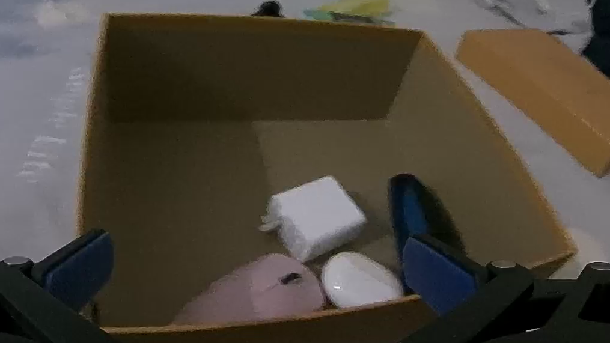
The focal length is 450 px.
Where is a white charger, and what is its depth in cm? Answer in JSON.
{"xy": [315, 218], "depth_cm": 34.1}
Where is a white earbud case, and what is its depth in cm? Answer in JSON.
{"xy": [360, 287], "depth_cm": 30.9}
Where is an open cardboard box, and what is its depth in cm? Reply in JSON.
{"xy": [120, 62], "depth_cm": 37.6}
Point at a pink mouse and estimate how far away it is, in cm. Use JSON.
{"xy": [258, 293], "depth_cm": 28.1}
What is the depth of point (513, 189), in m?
0.30
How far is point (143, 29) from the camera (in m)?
0.36
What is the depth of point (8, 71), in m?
0.47
